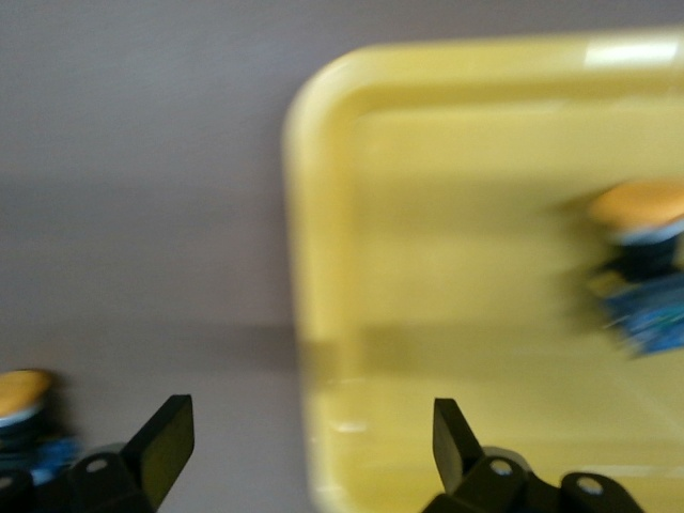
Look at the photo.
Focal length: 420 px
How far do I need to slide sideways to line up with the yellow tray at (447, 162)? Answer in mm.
right: 63 millimeters
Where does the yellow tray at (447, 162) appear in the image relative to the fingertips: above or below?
above
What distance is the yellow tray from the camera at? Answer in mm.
roughly 206 millimeters
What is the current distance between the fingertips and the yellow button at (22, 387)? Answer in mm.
roughly 208 millimeters
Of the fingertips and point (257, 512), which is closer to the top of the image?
the fingertips
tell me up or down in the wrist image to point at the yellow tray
up
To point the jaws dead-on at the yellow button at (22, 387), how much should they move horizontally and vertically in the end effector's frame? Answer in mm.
left: 187 millimeters / down: 30 millimeters
